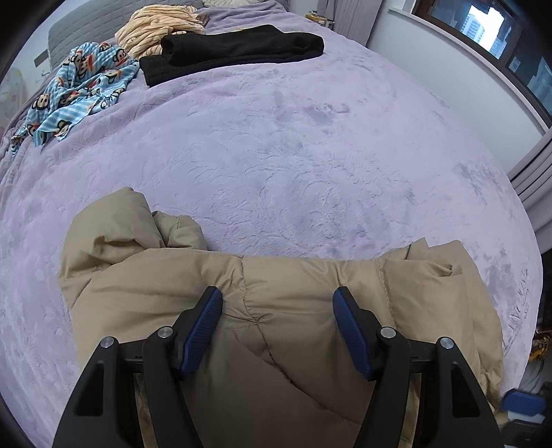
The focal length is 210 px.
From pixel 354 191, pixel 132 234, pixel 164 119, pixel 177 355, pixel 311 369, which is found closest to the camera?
pixel 177 355

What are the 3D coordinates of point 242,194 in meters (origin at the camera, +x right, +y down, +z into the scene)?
(-0.035, -0.040, 0.209)

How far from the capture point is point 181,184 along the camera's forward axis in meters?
0.208

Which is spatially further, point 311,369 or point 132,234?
point 132,234

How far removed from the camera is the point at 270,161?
0.752 ft

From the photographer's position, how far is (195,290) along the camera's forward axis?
0.116 metres

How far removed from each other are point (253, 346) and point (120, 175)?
0.254 m

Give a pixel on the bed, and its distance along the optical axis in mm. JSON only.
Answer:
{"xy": [276, 155], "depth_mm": 234}

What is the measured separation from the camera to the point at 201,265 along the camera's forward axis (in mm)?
126

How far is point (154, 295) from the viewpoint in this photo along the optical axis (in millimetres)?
104

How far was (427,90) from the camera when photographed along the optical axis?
17.26 inches

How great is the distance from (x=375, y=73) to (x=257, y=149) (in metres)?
0.489

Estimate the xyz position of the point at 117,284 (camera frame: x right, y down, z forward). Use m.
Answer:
(-0.099, 0.031, 0.101)

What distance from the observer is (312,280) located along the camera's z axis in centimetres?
12.6

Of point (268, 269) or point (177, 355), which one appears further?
point (268, 269)

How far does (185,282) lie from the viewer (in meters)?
0.115

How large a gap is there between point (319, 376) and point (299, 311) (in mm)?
40

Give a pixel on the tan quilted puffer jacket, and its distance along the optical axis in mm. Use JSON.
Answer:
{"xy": [293, 310], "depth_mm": 115}

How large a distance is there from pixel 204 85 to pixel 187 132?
5.55 inches
